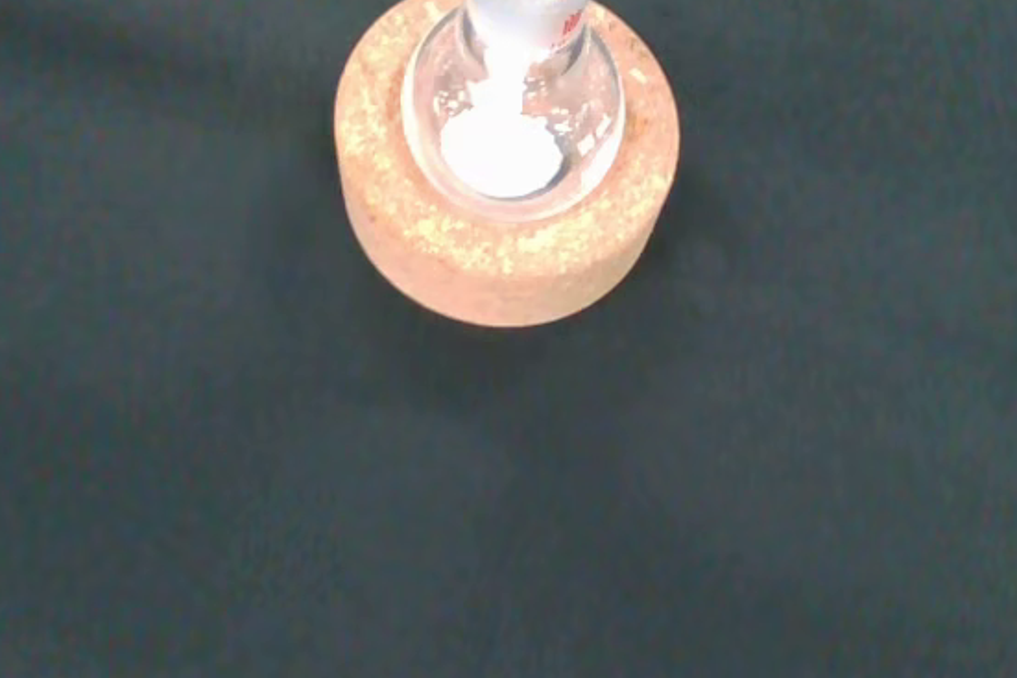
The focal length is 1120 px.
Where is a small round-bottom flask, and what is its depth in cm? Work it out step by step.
Pixel: (514, 111)
Edges: (415, 52), (622, 106)
Span in pixels = √((622 − 415)² + (106 − 52)²) = 214 px
Physical span ≈ 4.7 cm
Depth = focal length × physical span ÷ span in pixels = 1120 × 4.7 ÷ 214 = 24.6 cm
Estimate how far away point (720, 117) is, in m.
0.301
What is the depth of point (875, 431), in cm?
27.7
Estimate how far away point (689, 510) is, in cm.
26.3
